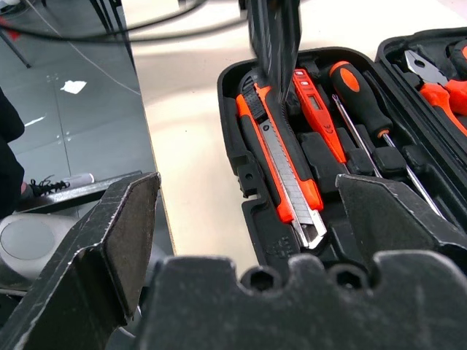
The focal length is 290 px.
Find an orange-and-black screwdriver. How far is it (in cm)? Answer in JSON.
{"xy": [314, 107], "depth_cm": 23.1}
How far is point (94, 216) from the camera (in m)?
0.065
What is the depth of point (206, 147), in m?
0.238
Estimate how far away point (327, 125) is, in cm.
22.1
